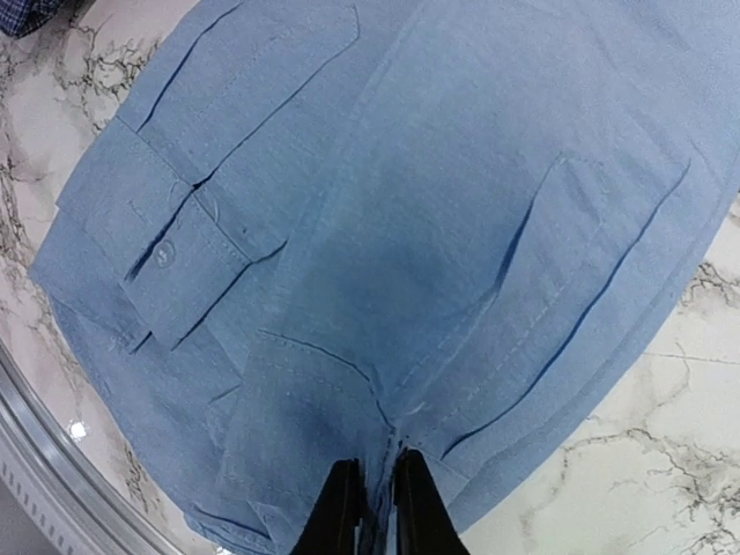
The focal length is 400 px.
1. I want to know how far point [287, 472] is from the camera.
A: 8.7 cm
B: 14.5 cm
B
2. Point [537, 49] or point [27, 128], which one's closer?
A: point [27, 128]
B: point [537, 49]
B
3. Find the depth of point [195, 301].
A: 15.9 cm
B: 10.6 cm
A
